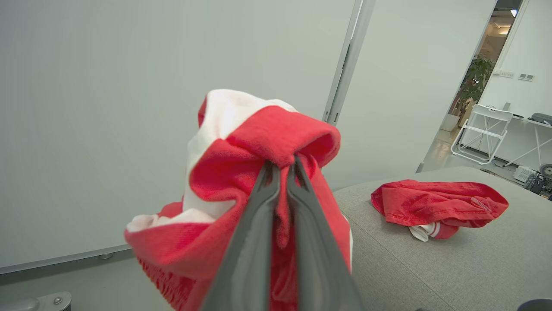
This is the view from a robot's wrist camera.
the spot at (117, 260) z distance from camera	59.2 cm
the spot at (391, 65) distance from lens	83.5 cm
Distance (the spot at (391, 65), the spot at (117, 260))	116.8 cm
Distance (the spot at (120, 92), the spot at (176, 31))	17.3 cm
